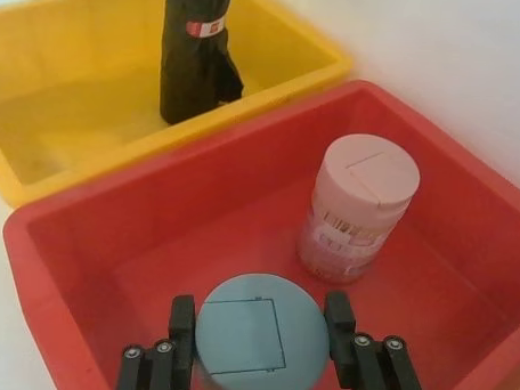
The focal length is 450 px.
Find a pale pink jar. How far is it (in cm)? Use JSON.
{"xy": [357, 209], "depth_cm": 21.9}
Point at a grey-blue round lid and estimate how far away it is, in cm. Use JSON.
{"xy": [259, 335], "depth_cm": 16.2}
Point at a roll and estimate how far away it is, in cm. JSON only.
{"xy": [198, 21], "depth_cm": 27.2}
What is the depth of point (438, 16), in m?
0.273
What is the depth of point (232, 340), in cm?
16.1
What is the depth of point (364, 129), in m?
0.300
